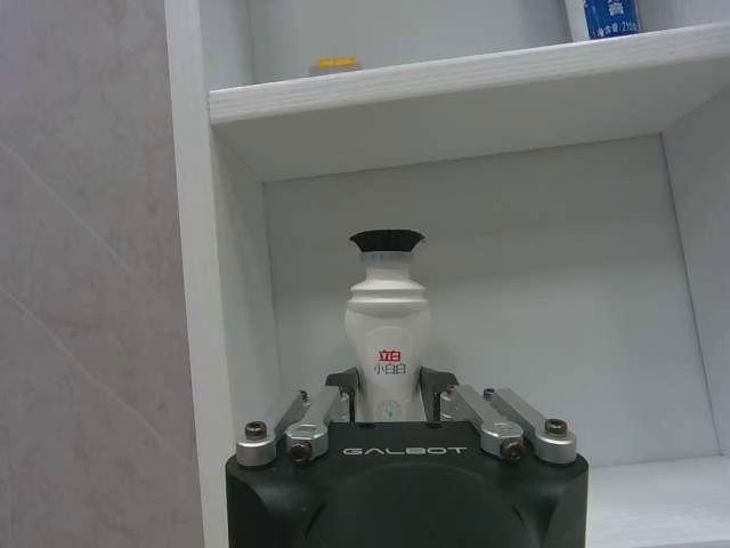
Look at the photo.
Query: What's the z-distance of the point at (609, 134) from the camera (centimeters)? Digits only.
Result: 28.0
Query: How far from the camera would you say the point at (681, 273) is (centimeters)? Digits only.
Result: 28.1
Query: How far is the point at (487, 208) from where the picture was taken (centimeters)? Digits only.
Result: 29.3
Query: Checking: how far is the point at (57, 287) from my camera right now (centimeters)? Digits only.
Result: 31.2
